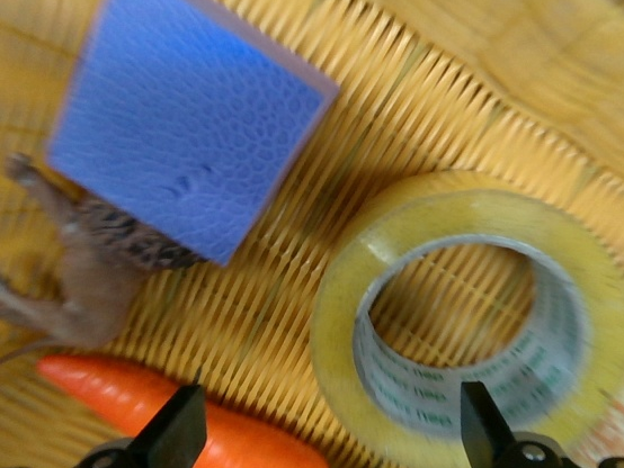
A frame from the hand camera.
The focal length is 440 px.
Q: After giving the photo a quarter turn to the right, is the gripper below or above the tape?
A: above
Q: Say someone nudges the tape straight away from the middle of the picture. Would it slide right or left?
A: right
